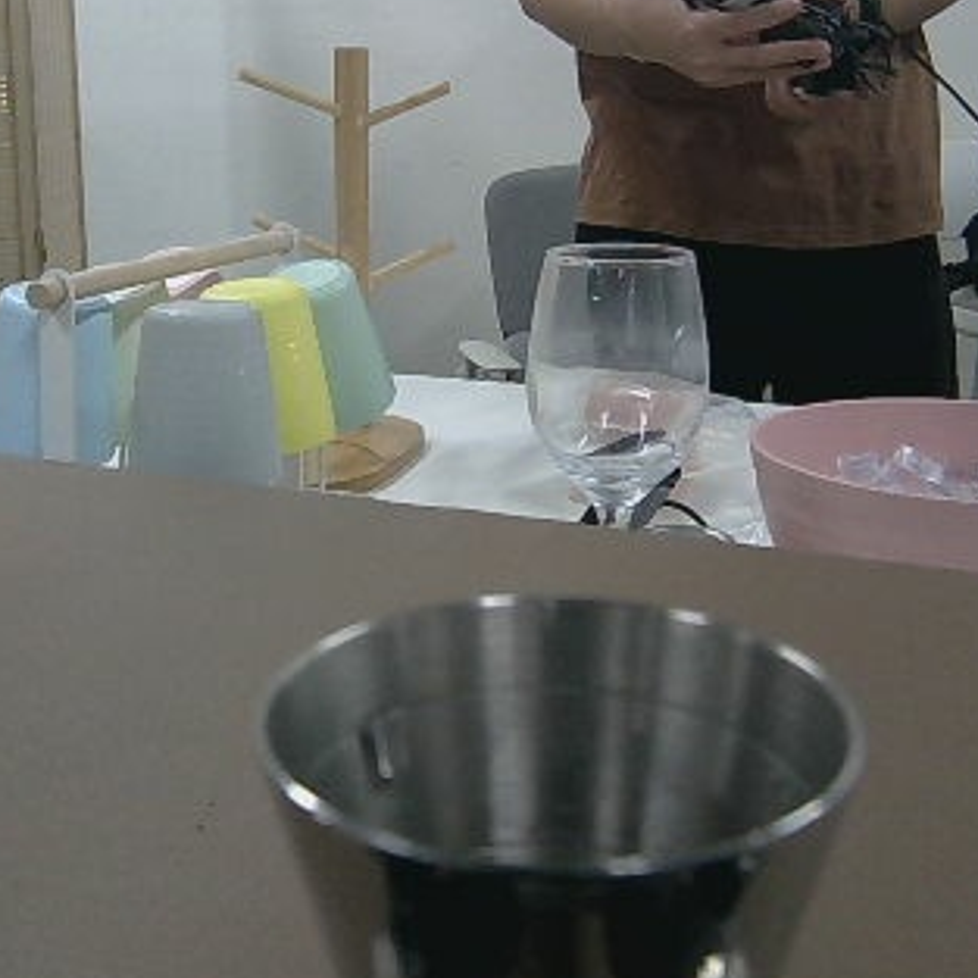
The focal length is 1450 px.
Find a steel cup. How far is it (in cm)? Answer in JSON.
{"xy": [560, 826], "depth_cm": 13.8}
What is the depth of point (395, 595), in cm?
46.6
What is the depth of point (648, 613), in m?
0.136
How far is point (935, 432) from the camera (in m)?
0.761
